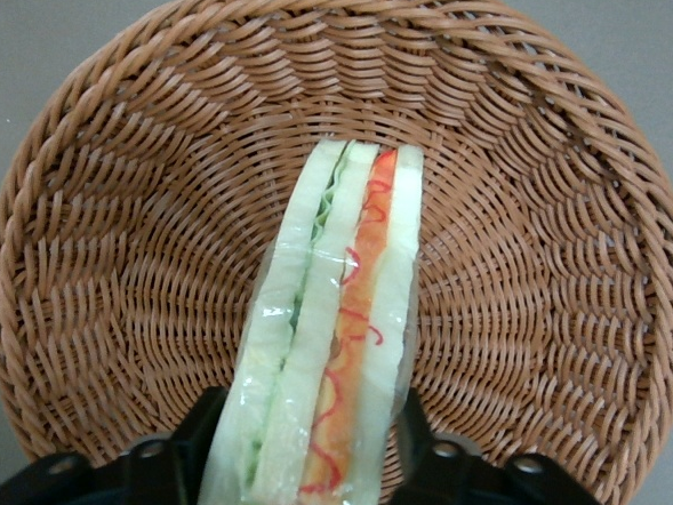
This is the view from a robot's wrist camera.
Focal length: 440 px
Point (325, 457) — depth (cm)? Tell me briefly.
From the lens, point (325, 457) is about 12.0 centimeters away.
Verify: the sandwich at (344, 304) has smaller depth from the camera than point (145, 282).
Yep.
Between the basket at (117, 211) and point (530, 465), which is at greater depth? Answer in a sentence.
Of the basket at (117, 211) and point (530, 465), the one with the larger depth is the basket at (117, 211).
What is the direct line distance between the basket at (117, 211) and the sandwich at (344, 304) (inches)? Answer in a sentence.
The sandwich at (344, 304) lies at a distance from the basket at (117, 211) of about 5.1 inches.
